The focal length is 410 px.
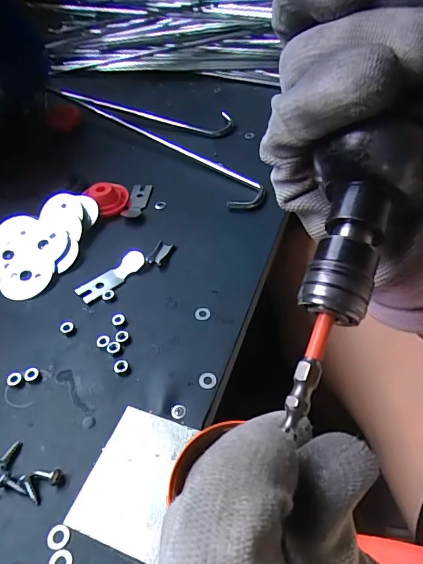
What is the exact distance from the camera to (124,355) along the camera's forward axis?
30.6 cm

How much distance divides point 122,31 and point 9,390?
0.572 metres

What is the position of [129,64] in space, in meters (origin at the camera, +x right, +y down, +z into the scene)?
(-0.126, -0.334, 0.632)

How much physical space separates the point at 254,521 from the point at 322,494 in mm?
31

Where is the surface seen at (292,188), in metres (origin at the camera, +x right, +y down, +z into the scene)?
(0.029, -0.033, 0.147)

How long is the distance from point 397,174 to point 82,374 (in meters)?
0.252

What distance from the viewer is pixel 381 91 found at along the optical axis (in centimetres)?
10.1

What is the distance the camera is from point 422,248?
5.26 inches

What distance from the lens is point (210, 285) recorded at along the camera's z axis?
0.348m

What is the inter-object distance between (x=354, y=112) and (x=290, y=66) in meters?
0.035

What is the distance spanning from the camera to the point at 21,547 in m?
0.225

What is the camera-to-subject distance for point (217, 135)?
51.3 cm

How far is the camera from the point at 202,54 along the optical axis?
0.615 m

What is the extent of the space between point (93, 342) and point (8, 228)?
16.3 centimetres

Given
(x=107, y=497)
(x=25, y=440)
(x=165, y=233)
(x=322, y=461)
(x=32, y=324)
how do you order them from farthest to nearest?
1. (x=165, y=233)
2. (x=32, y=324)
3. (x=25, y=440)
4. (x=107, y=497)
5. (x=322, y=461)

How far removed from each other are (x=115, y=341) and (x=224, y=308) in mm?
89

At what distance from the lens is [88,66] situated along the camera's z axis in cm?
64.6

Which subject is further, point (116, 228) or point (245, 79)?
point (245, 79)

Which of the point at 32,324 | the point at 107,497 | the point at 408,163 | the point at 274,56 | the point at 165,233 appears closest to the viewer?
the point at 408,163

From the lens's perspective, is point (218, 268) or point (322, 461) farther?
point (218, 268)

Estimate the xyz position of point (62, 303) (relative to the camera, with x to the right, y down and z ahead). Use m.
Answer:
(-0.124, 0.018, 0.343)

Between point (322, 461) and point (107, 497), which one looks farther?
point (107, 497)

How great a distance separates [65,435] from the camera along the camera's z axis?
0.880 feet
